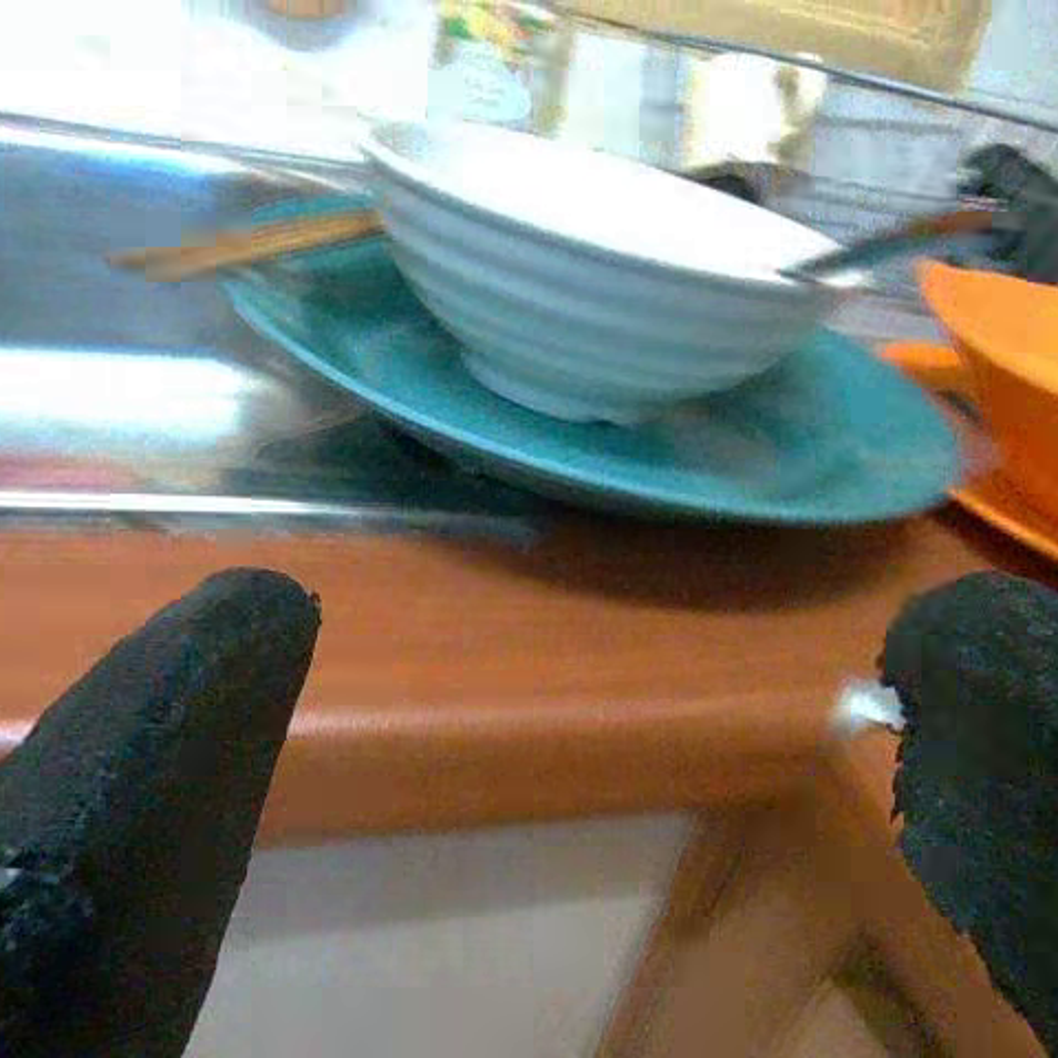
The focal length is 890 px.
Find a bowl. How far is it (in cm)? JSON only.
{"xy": [605, 287], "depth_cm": 22.0}
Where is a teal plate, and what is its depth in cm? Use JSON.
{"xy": [829, 441], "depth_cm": 28.6}
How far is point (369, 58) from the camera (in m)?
0.615
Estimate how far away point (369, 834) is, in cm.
18.8
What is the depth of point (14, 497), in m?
0.207
